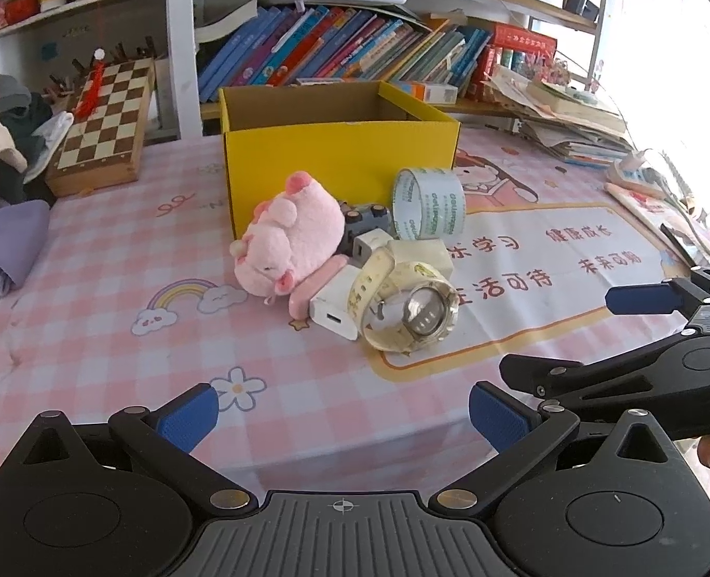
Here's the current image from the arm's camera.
Depth estimate for the spot at pixel (x=569, y=331), please. (in millimetres) Reply in plain English.
Answer:
It's about 320 mm away.
Between the spot at pixel (x=362, y=302) and the spot at pixel (x=475, y=51), how much farther out is the latter in millimetres? Reply in plain English.
Answer:
494 mm farther.
Can you tell how far the spot at pixel (x=311, y=274) is from the camera in millimetres? Reply in plain English.
Answer:
Maybe 314 mm.
depth of the spot at pixel (x=42, y=439)
(in millimetres) Reply in plain English.
Answer:
It's about 66 mm away.
Is the spot at pixel (x=424, y=400) or the spot at pixel (x=304, y=163) the nearer one? Reply in plain English.
Answer:
The spot at pixel (x=424, y=400) is closest.
